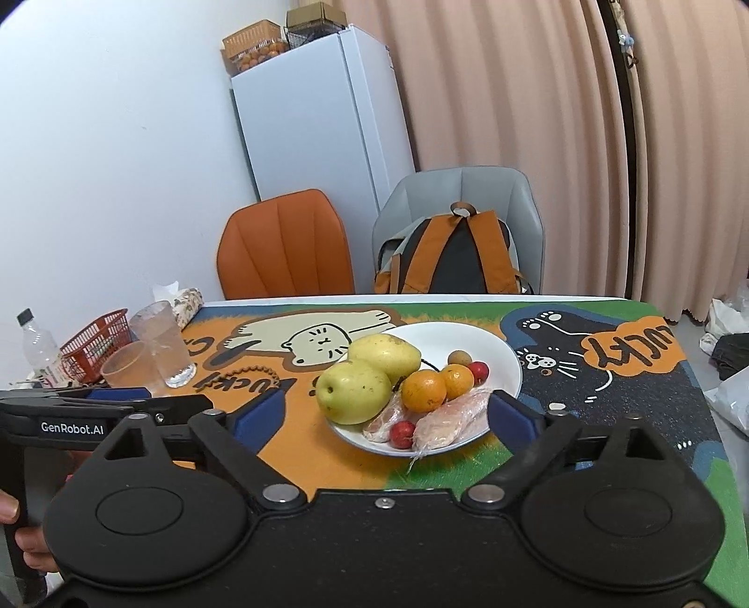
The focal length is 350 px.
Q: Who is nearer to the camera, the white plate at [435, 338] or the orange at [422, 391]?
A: Looks like the orange.
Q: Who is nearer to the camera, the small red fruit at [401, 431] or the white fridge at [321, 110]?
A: Looks like the small red fruit.
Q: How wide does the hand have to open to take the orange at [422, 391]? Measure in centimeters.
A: It measures about 4.3 cm.
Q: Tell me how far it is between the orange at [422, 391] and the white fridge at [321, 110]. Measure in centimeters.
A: About 109.3 cm.
